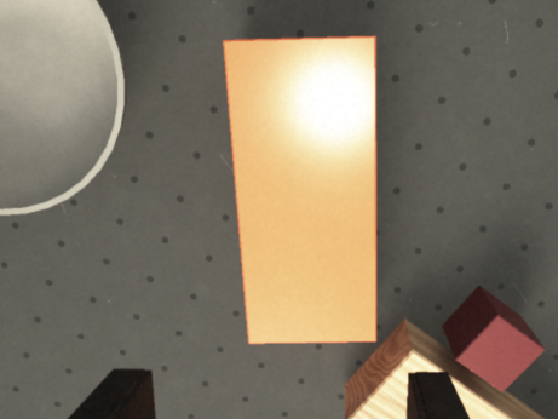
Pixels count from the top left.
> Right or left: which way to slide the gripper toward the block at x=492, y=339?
right
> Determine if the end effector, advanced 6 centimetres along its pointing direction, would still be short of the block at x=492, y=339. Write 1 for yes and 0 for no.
1
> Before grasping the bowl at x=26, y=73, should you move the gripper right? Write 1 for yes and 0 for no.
0
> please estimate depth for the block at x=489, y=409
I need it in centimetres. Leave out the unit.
24.4
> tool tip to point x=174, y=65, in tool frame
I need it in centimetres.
7.3 to the left, then 9.2 up, then 14.5 forward
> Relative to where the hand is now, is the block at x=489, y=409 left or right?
right
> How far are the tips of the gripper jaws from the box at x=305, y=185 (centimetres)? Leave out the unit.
11.6
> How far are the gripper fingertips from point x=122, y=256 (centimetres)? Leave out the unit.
19.0
